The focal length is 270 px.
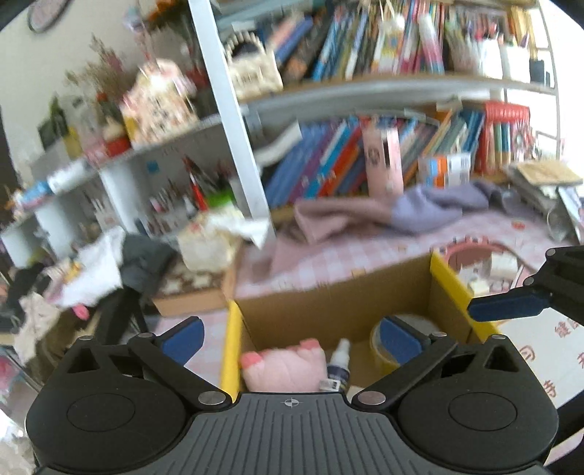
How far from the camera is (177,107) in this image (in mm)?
481

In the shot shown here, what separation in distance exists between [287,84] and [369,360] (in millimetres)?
563

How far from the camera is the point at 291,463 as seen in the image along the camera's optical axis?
0.132 ft

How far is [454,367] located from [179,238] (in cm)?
46.9

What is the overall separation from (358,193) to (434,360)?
0.634 m

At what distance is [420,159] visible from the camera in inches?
23.34

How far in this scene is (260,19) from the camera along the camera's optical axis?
0.420 m

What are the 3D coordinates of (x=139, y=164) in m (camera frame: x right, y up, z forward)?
(-0.520, 0.299, 0.786)

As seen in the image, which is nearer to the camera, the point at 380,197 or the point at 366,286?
the point at 366,286

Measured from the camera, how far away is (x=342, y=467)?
0.127ft

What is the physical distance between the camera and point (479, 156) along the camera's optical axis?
61.4 cm

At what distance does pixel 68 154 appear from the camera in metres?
0.710

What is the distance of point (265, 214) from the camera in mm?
613

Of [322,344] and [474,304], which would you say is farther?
[322,344]

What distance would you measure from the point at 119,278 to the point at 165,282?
0.151 m

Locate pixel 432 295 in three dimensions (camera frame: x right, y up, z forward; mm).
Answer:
(168, -52, 296)

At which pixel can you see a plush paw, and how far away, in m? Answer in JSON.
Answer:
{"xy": [288, 369], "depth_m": 0.234}
